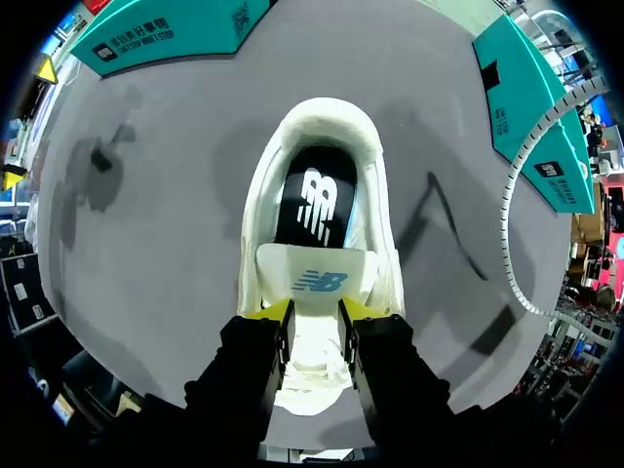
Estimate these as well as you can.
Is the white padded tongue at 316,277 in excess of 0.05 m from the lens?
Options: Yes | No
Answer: Yes
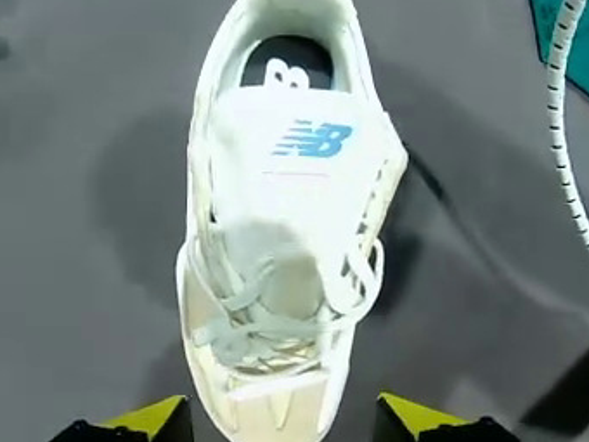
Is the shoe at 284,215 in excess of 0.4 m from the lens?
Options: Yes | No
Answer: No
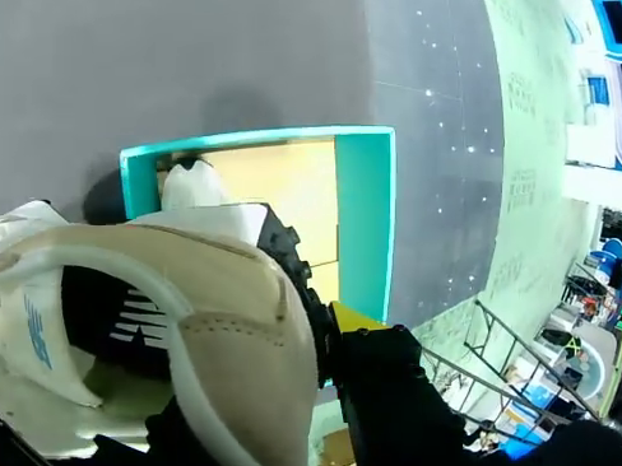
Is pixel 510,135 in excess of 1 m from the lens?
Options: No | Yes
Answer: Yes
